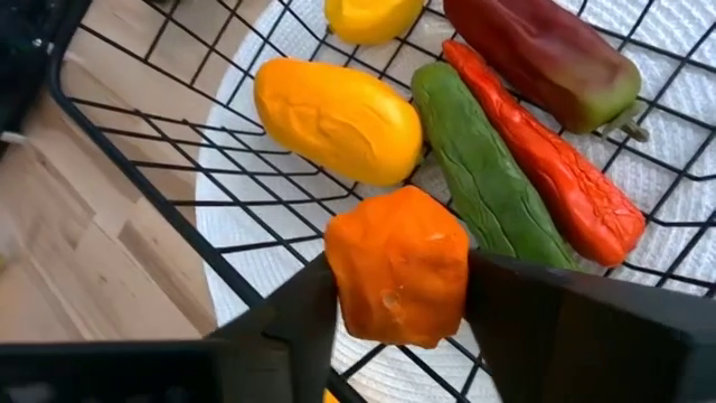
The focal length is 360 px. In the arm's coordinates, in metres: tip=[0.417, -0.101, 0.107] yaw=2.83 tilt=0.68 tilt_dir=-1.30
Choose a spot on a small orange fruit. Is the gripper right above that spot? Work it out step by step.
Small orange fruit: pixel (398, 265)
Going straight down, the gripper lands at: (401, 263)
Offset right in the image: about 0.007 m
Offset up in the image: about -0.001 m
Image right, in the arm's axes = (cos(yaw), sin(yaw)) = (cos(2.83), sin(2.83)) = (-0.952, 0.307)
Image up, in the arm's axes = (-sin(yaw), cos(yaw)) = (-0.307, -0.952)
Move = offset right * image right + offset up * image up = 0.007 * (-0.952, 0.307) + (-0.001) * (-0.307, -0.952) = (-0.006, 0.003) m
Target = tip + move = (0.417, -0.101) + (-0.006, 0.003) = (0.411, -0.098) m
Length of the move = sqrt((-0.006)^2 + 0.003^2) = 0.007 m
Lined up (within 0.02 m)? 0.007 < 0.02, so yes
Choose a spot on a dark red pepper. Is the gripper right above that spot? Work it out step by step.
Dark red pepper: pixel (546, 58)
Going straight down, the gripper lands at: (401, 263)
Offset right in the image: about 0.050 m
Offset up in the image: about 0.101 m
Image right, in the arm's axes = (cos(yaw), sin(yaw)) = (cos(2.83), sin(2.83)) = (-0.952, 0.307)
Image up, in the arm's axes = (-sin(yaw), cos(yaw)) = (-0.307, -0.952)
Move = offset right * image right + offset up * image up = 0.050 * (-0.952, 0.307) + 0.101 * (-0.307, -0.952) = (-0.079, -0.081) m
Target = tip + move = (0.417, -0.101) + (-0.079, -0.081) = (0.338, -0.182) m
Length of the move = sqrt((-0.079)^2 + (-0.081)^2) = 0.113 m
Lined up (within 0.02 m)? 0.113 >= 0.02, so no
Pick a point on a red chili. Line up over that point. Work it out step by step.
Red chili: pixel (546, 168)
Going straight down, the gripper lands at: (401, 263)
Offset right in the image: about 0.046 m
Offset up in the image: about 0.046 m
Image right, in the arm's axes = (cos(yaw), sin(yaw)) = (cos(2.83), sin(2.83)) = (-0.952, 0.307)
Image up, in the arm's axes = (-sin(yaw), cos(yaw)) = (-0.307, -0.952)
Move = offset right * image right + offset up * image up = 0.046 * (-0.952, 0.307) + 0.046 * (-0.307, -0.952) = (-0.058, -0.030) m
Target = tip + move = (0.417, -0.101) + (-0.058, -0.030) = (0.359, -0.131) m
Length of the move = sqrt((-0.058)^2 + (-0.030)^2) = 0.065 m
Lined up before the move (within 0.02 m)? 0.065 >= 0.02, so no
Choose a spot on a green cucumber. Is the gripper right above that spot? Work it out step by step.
Green cucumber: pixel (482, 178)
Going straight down, the gripper lands at: (401, 263)
Offset right in the image: about 0.018 m
Offset up in the image: about 0.043 m
Image right, in the arm's axes = (cos(yaw), sin(yaw)) = (cos(2.83), sin(2.83)) = (-0.952, 0.307)
Image up, in the arm's axes = (-sin(yaw), cos(yaw)) = (-0.307, -0.952)
Move = offset right * image right + offset up * image up = 0.018 * (-0.952, 0.307) + 0.043 * (-0.307, -0.952) = (-0.030, -0.035) m
Target = tip + move = (0.417, -0.101) + (-0.030, -0.035) = (0.387, -0.136) m
Length of the move = sqrt((-0.030)^2 + (-0.035)^2) = 0.046 m
Lined up (within 0.02 m)? 0.046 >= 0.02, so no
